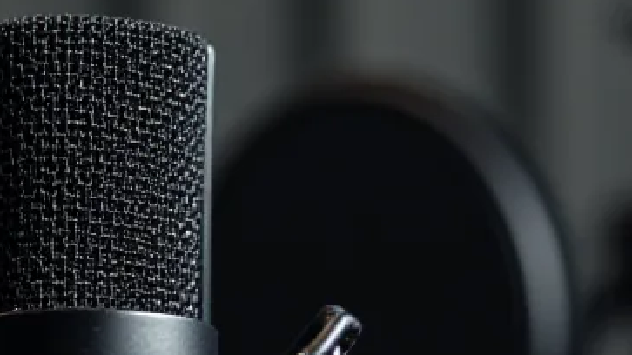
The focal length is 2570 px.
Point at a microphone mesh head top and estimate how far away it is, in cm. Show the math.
Position in the image: (86, 166)
Opposite edges: (86, 305), (89, 20)
Size in the image = sqrt((89 - 86)**2 + (305 - 20)**2) = 285 px
Physical size ~ 5.5 cm
Distance from the camera = focal length * physical size / size in the image = 2570 * 5.5 / 285 = 49.6 cm
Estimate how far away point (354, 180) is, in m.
0.68
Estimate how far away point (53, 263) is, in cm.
49.4
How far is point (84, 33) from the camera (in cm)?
49.3
